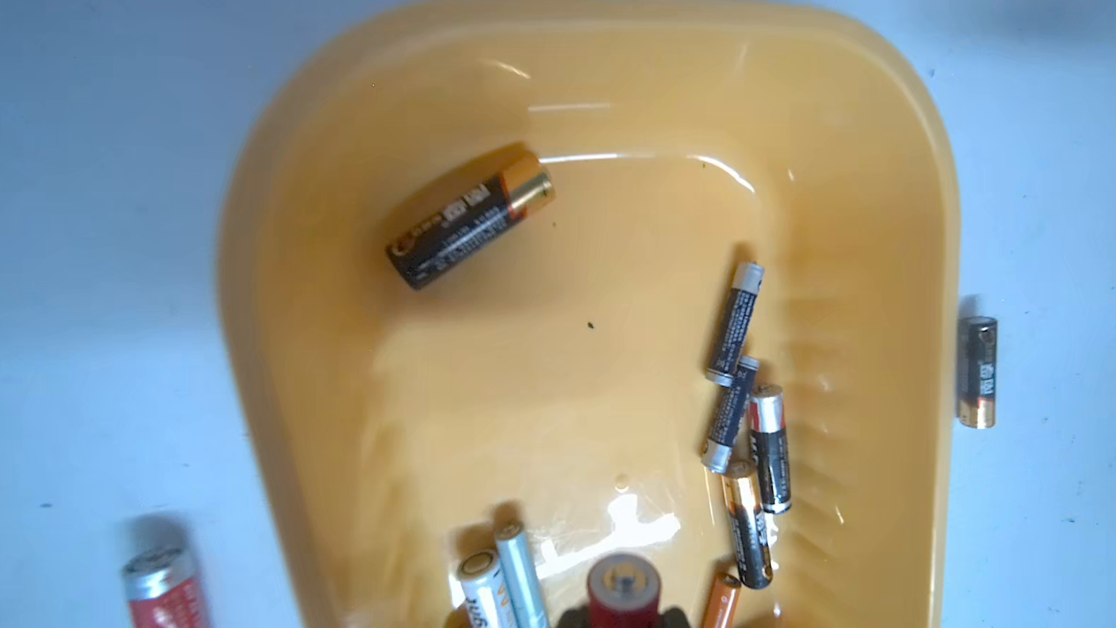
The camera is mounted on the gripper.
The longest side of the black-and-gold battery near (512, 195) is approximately 4.8 centimeters.
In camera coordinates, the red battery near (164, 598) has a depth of 12.5 centimeters.
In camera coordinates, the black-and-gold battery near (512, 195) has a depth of 13.4 centimeters.
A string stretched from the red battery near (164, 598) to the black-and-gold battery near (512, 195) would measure 13.7 centimeters.
